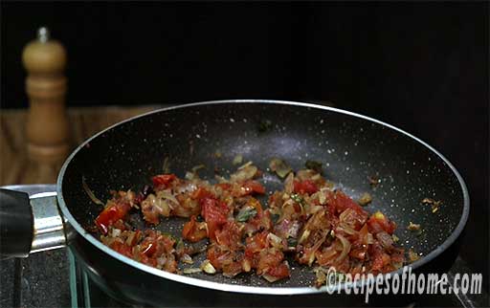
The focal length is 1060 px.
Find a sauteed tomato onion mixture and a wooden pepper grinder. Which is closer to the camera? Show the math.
Sauteed tomato onion mixture: pixel (253, 225), depth: about 77.3 cm
Wooden pepper grinder: pixel (47, 99), depth: about 113.0 cm
Comparison: 77.3 < 113.0
Closer to the camera: sauteed tomato onion mixture
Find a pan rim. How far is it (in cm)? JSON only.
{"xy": [234, 286], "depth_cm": 60.9}
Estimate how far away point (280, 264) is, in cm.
72.5
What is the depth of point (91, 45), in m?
1.282
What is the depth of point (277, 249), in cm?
73.5
